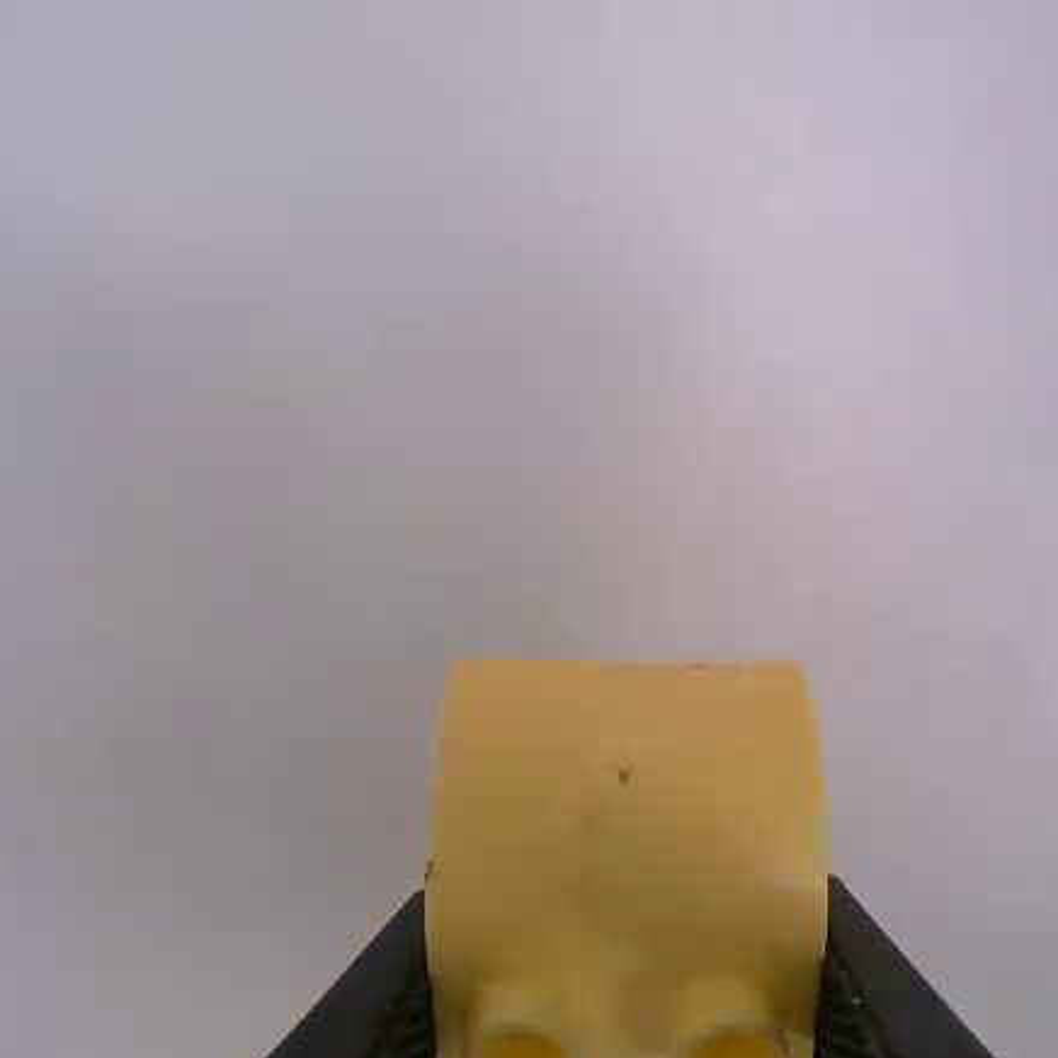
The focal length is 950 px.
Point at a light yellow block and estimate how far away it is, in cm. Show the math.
Pixel: (629, 879)
Edges: (428, 913), (823, 913)
Apparent size = 823 - 428 = 395 px
Actual size ≈ 3.3 cm
Depth = focal length · actual size / apparent size = 950 · 3.3 / 395 = 7.9 cm
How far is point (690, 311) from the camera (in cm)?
15.1
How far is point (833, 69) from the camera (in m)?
0.141
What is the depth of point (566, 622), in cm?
16.7
